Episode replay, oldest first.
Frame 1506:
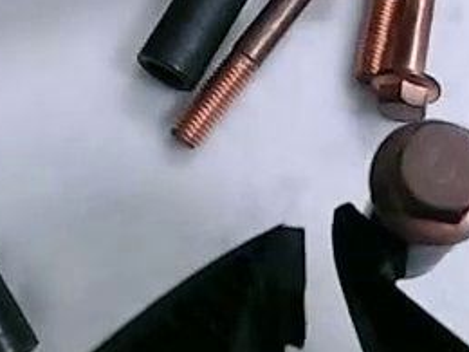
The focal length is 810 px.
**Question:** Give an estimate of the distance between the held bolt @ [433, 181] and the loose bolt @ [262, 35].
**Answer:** Estimated: 118mm.

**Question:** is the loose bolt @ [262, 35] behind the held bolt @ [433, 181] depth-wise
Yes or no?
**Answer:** yes

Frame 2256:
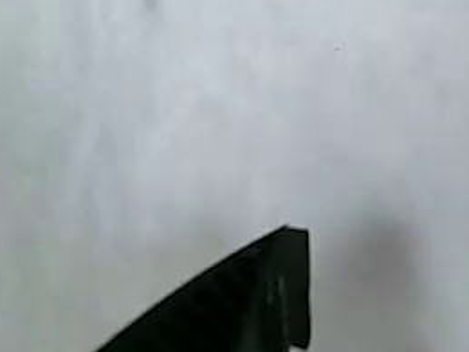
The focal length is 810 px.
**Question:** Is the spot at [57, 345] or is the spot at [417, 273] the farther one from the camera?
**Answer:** It would be the spot at [57, 345].

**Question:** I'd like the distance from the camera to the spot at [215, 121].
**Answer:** 175mm or so.

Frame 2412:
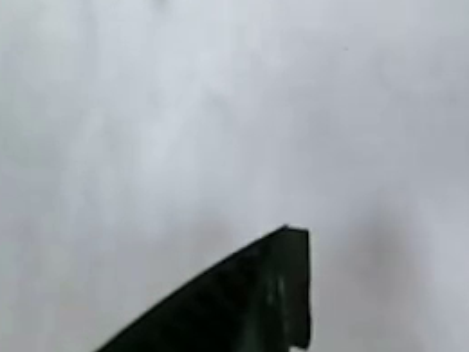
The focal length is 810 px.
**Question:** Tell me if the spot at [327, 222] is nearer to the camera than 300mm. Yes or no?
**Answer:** yes

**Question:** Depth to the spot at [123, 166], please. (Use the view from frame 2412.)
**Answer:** The depth is 180mm.

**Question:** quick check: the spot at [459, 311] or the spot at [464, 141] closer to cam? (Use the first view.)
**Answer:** Closer: the spot at [464, 141]

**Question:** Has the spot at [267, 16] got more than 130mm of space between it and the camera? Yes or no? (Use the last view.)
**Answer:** yes

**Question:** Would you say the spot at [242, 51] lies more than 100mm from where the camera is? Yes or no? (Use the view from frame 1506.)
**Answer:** yes

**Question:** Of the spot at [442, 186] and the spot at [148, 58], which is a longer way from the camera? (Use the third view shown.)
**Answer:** Farther: the spot at [148, 58]

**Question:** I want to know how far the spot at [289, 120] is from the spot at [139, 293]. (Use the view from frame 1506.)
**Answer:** Approximately 63mm.

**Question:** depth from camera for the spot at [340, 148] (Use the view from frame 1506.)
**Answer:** Roughly 233mm from the viewpoint.

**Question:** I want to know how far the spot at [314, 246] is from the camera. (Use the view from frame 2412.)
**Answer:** 160mm.

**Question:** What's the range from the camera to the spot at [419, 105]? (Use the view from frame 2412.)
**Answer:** The spot at [419, 105] sits about 160mm away.

